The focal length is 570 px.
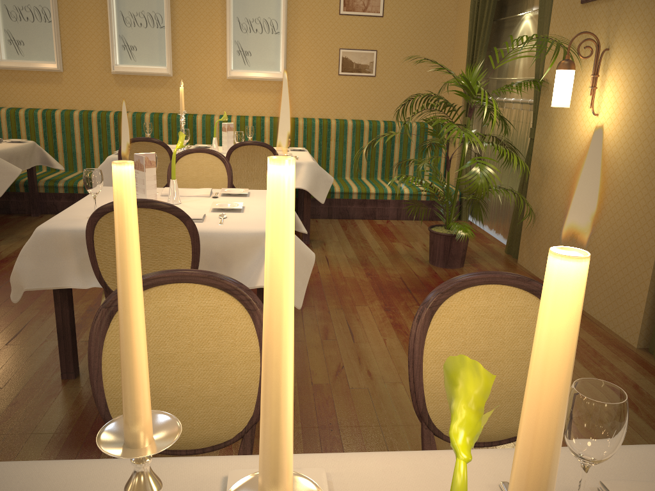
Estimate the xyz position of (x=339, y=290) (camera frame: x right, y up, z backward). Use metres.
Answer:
(0.09, -0.32, -4.03)

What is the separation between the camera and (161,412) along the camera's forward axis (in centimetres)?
52

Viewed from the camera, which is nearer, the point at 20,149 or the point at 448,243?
the point at 448,243

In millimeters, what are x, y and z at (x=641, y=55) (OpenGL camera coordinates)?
(1816, 1099, -3276)

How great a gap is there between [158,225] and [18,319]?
168 cm

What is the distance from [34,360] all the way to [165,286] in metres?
1.92

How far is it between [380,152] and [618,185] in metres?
3.47

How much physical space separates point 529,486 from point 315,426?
2259mm

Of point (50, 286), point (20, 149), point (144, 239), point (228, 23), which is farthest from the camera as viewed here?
point (228, 23)

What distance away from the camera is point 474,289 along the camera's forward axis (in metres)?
1.44

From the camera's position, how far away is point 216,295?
1.37 metres

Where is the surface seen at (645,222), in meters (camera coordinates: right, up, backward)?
(1.81, 0.13, -3.23)

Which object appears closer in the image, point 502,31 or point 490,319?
point 490,319

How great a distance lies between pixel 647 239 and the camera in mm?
3210

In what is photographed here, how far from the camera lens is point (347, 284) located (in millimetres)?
4152

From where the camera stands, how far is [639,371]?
119 inches

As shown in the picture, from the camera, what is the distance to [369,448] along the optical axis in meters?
2.28

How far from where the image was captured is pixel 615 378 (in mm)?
2931

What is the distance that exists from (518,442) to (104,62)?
22.6ft

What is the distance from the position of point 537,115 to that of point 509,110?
100 cm

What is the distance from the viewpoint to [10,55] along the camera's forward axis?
6231mm

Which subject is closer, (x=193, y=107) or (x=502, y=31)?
(x=502, y=31)

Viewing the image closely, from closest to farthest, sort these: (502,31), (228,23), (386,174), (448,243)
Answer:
(448,243) < (502,31) < (228,23) < (386,174)
